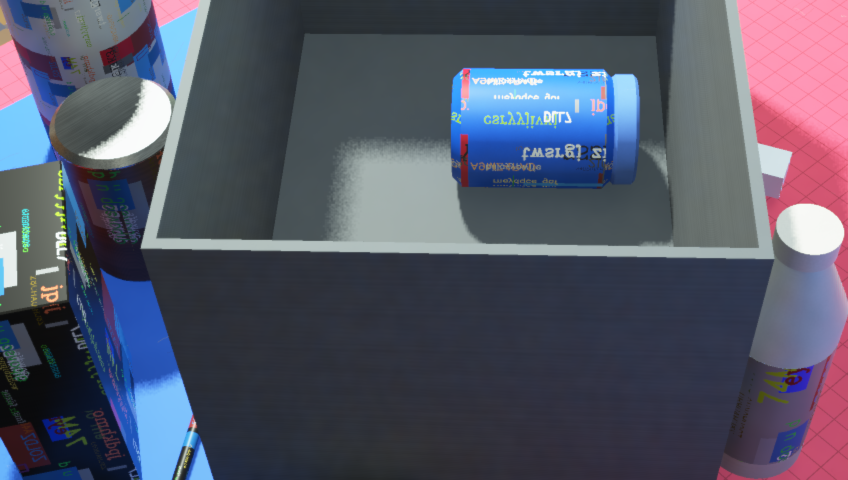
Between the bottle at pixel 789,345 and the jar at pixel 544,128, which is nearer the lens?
the bottle
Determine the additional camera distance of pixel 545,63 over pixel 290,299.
353 millimetres
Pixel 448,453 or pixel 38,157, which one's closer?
pixel 448,453
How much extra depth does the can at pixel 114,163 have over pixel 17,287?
133 millimetres
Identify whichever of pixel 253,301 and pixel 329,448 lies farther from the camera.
pixel 329,448
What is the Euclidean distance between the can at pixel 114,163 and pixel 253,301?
200 millimetres
